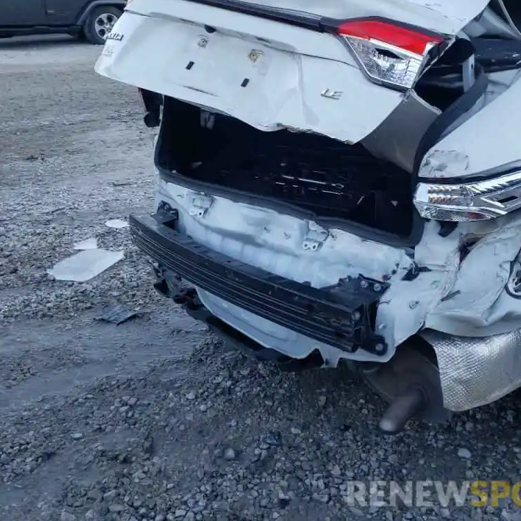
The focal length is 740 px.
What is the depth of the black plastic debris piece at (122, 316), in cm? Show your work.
Edges: (95, 318), (144, 313)
Physical size ≈ 24.8 cm
Size in the image = √((144 − 95)² + (318 − 313)²) = 49 px
Distance = focal length × physical size / size in the image = 740 × 24.8 / 49 = 374.5 cm
